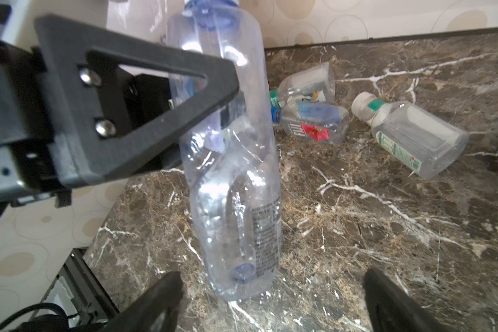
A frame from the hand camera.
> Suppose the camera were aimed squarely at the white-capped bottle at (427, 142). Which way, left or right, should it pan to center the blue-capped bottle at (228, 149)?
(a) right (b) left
(b)
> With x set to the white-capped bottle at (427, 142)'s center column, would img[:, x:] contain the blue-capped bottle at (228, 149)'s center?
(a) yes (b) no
(b)
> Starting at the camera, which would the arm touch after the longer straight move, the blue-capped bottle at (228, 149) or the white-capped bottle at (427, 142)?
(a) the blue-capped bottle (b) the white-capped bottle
(b)
